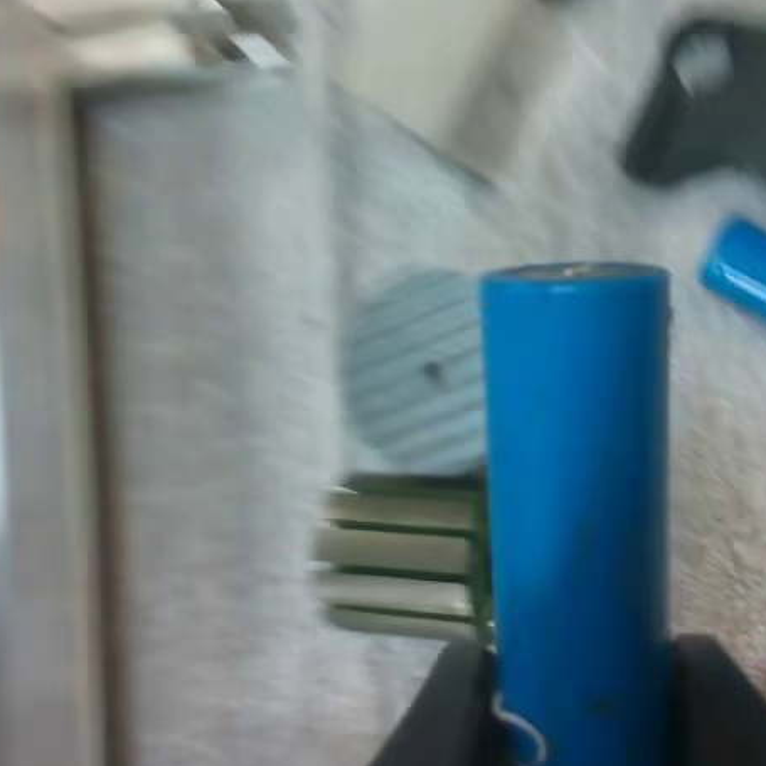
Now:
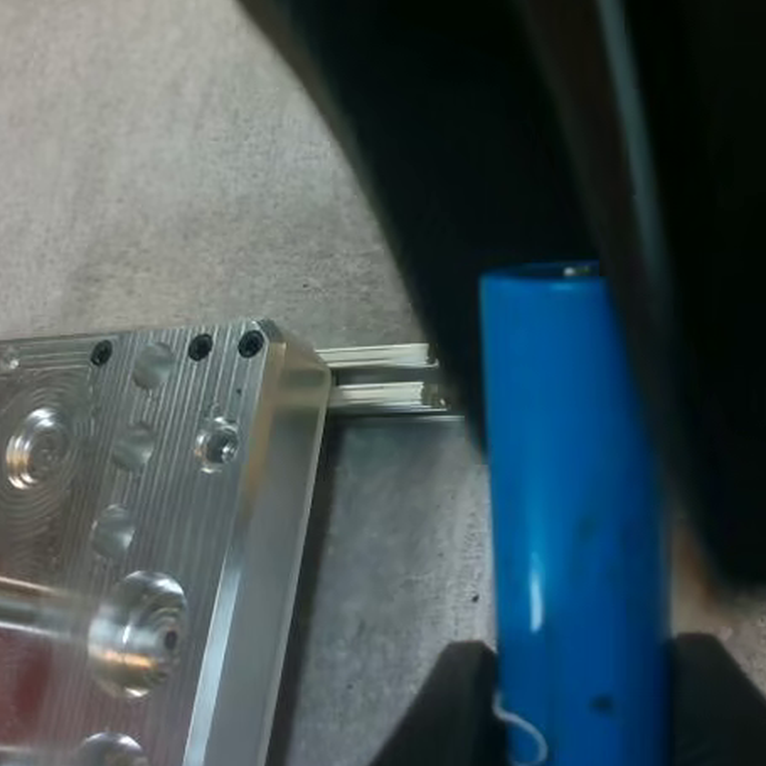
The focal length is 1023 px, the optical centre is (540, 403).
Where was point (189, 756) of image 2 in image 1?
out of view
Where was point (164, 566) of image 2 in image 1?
out of view
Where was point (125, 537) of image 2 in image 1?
out of view
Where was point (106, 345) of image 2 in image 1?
out of view
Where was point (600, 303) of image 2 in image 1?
moved
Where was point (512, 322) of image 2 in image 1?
moved
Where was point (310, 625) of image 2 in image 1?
[111, 378]
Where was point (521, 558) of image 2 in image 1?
moved
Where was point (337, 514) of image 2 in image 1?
[117, 235]
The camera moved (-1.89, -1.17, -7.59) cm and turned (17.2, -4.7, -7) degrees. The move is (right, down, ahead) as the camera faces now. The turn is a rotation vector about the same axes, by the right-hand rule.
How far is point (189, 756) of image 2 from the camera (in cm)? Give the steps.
Match in image 1: out of view, so can't triangulate
Depth by eye: about 31.0 cm
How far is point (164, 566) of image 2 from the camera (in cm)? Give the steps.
Match in image 1: out of view, so can't triangulate
Depth by eye: about 33.3 cm
